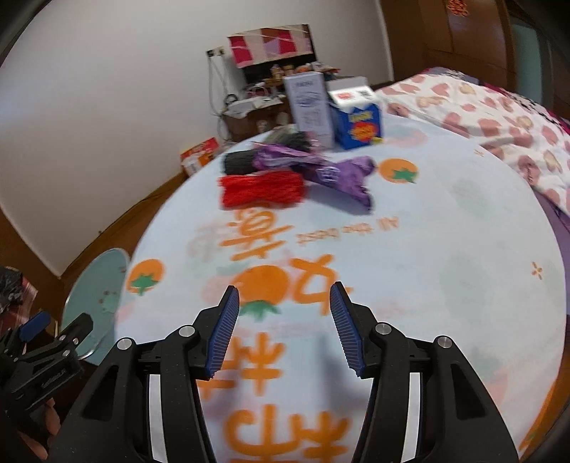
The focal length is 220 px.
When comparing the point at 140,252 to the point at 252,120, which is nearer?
the point at 140,252

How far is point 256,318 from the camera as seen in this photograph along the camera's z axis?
0.172 metres

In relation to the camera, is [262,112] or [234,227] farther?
[262,112]

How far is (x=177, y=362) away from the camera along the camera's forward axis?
0.189 feet

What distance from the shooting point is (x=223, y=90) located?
1.733 meters

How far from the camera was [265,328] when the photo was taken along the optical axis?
0.164 meters

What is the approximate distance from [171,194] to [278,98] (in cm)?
127.0

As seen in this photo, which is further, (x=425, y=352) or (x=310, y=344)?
(x=310, y=344)

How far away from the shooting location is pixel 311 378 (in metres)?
0.126

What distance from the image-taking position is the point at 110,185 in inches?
60.01

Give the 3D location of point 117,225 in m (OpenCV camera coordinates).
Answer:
(-1.579, -0.078, 1.681)

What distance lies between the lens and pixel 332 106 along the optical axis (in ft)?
0.965

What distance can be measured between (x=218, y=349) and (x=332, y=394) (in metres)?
0.091

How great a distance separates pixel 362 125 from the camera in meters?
0.302

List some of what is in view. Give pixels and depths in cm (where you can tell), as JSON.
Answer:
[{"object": "tall white box", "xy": [310, 106], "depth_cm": 29.5}, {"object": "blue carton", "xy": [358, 120], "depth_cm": 29.5}, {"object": "floral blanket", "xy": [498, 120]}, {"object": "printed tablecloth", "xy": [427, 249], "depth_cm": 16.9}, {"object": "purple wrapper", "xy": [334, 171], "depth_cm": 22.2}]

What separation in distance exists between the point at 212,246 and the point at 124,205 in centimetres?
205.0

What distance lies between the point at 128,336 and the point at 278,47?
2.432 metres

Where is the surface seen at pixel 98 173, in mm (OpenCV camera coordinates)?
(-1633, -532, 1396)
